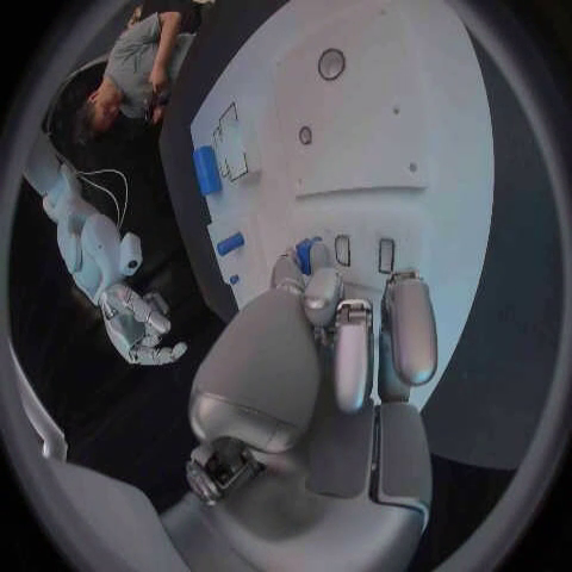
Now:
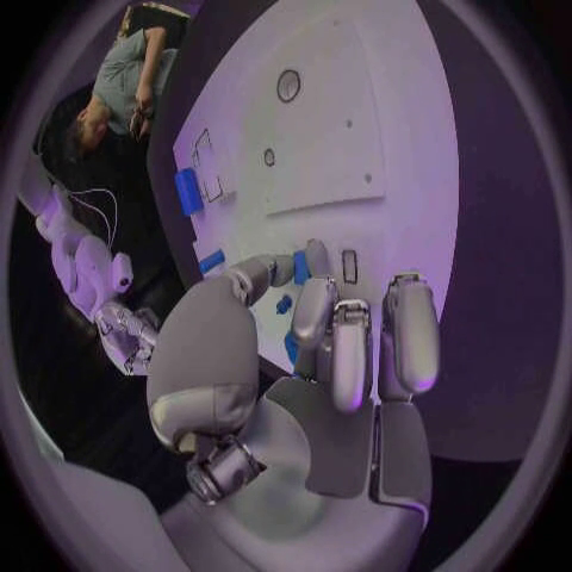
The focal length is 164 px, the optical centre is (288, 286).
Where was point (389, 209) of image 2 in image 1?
[429, 201]
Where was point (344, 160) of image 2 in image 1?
[389, 146]
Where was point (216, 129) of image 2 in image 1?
[244, 103]
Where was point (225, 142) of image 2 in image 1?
[254, 118]
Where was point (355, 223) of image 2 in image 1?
[395, 212]
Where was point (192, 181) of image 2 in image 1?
[211, 160]
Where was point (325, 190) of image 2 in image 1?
[367, 174]
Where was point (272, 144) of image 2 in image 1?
[309, 122]
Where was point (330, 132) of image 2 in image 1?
[376, 117]
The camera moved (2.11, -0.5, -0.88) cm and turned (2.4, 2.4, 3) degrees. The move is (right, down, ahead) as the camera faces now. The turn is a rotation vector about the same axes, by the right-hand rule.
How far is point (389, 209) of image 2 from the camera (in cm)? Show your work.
Match in image 1: (429, 201)
Lens distortion: too large to triangulate
Depth by eye ≈ 9.6 cm
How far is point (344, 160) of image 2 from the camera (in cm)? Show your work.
Match in image 1: (389, 146)
Lens distortion: too large to triangulate
Depth by eye ≈ 9.4 cm
